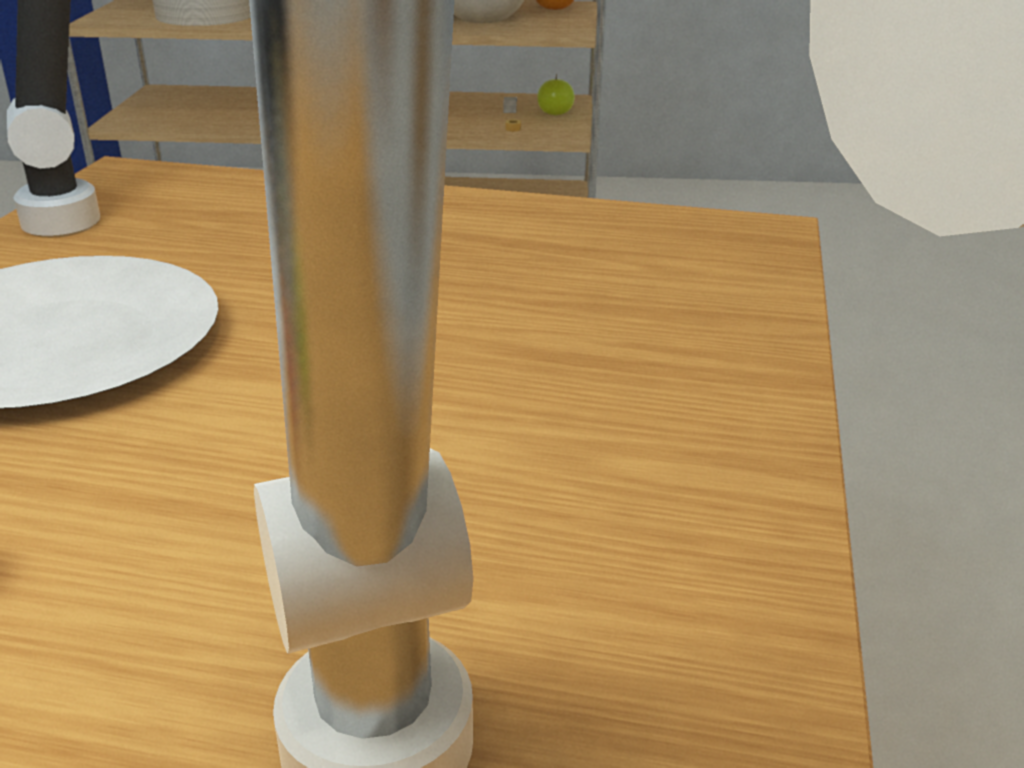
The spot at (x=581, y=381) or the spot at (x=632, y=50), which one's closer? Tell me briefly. Closer: the spot at (x=581, y=381)
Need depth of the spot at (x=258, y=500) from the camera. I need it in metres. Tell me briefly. About 0.386 m from the camera.
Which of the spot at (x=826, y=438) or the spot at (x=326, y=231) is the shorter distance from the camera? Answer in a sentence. The spot at (x=326, y=231) is closest.
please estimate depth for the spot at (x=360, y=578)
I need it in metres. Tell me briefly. 0.368 m or so.
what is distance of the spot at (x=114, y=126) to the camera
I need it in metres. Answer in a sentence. The spot at (x=114, y=126) sits about 1.812 m away.
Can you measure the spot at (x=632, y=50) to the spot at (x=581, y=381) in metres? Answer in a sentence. They're about 2.453 m apart.
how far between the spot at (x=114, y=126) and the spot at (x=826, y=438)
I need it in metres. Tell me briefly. 1.530 m
